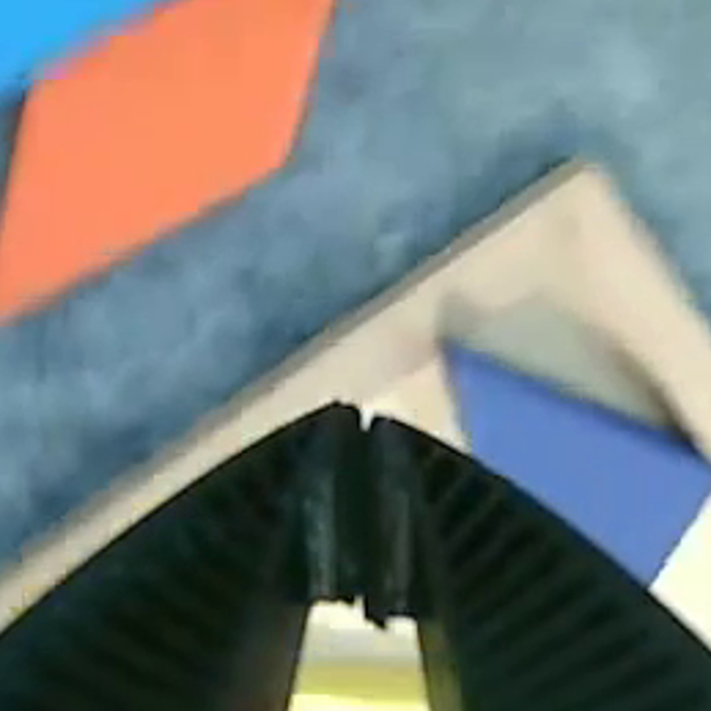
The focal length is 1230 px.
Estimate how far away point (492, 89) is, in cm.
17.5
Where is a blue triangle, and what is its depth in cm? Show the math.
Location: (597, 465)
Edge pixels: (448, 370), (686, 528)
Size in pixels = √((686 − 448)² + (528 − 370)²) = 286 px
True size ≈ 4.4 cm
Depth = focal length × true size / size in pixels = 1230 × 4.4 / 286 = 18.9 cm
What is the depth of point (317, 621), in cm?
19.4
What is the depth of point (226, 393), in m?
0.185
